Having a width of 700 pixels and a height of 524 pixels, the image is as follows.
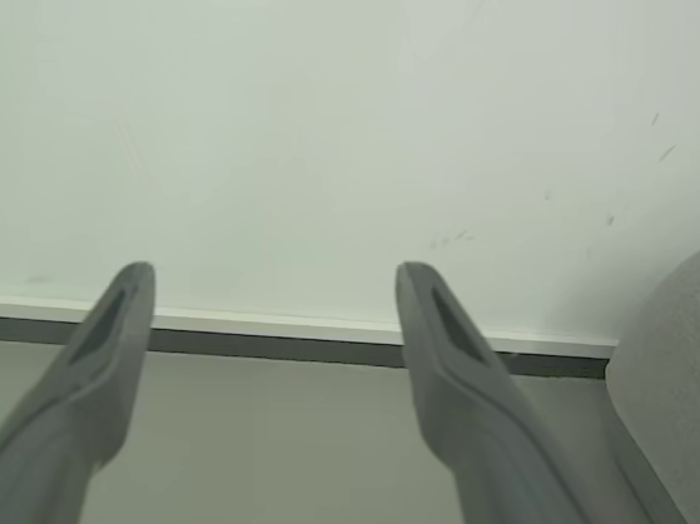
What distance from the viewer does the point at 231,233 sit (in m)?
0.700

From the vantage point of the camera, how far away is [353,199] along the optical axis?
700mm

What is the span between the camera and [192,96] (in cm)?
60.8

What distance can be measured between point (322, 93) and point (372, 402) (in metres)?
0.397

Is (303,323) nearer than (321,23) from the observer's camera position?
No

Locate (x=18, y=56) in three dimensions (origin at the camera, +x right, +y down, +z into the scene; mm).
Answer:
(-325, -204, 559)

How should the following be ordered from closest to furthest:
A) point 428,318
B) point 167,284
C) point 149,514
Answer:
point 428,318 → point 149,514 → point 167,284

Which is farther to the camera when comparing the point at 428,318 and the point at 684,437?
the point at 684,437

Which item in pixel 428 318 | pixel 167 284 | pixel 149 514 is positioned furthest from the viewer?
pixel 167 284

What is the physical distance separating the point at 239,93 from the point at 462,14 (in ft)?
0.766

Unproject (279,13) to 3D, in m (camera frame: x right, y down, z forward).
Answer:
(-0.066, -0.242, 0.581)

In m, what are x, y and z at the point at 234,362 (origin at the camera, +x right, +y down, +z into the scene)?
(-0.150, 0.133, 0.795)

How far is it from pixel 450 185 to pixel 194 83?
30.6 centimetres

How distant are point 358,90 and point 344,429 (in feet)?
1.309

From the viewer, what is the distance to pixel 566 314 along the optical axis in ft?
2.749

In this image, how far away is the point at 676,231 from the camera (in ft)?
2.598

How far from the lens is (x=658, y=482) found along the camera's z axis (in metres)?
0.643

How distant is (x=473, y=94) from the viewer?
656 mm

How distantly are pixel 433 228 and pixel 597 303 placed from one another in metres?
0.262

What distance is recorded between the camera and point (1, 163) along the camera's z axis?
0.611 metres

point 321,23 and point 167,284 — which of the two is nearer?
point 321,23

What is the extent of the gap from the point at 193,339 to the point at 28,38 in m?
0.402

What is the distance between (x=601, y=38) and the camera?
25.43 inches
